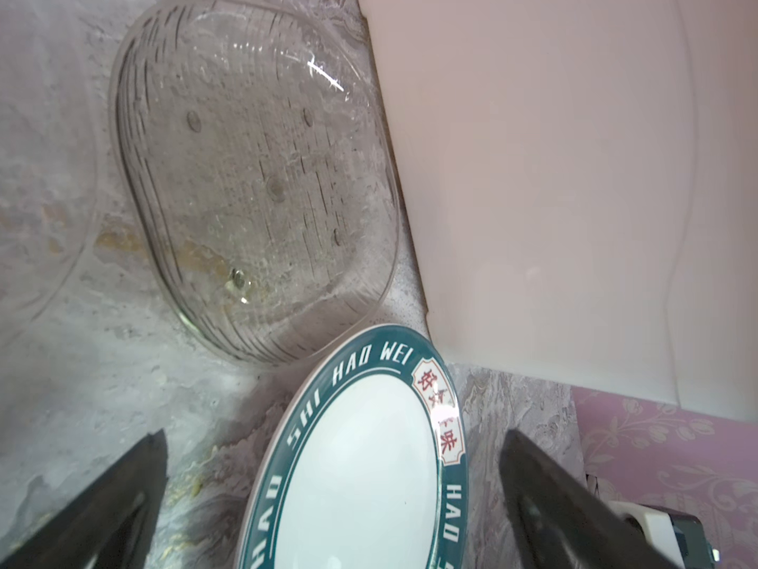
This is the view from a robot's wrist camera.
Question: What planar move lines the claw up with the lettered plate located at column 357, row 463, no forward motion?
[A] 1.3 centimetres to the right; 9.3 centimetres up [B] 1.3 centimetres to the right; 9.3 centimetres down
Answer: B

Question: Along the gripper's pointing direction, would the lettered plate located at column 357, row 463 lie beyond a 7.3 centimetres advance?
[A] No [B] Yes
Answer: A

